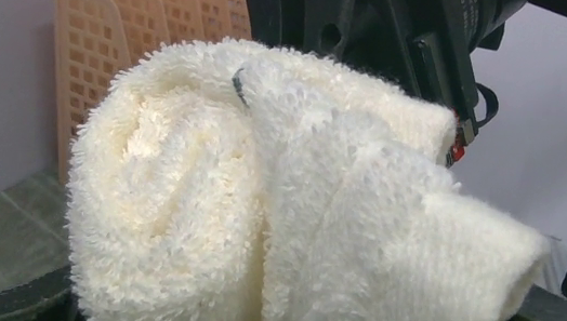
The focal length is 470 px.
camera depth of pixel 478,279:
69 mm
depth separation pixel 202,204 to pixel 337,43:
59 mm
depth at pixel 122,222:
87 mm
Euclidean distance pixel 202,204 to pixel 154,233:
10 mm
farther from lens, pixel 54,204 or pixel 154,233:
pixel 54,204
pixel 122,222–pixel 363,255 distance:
44 mm
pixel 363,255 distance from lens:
76 mm
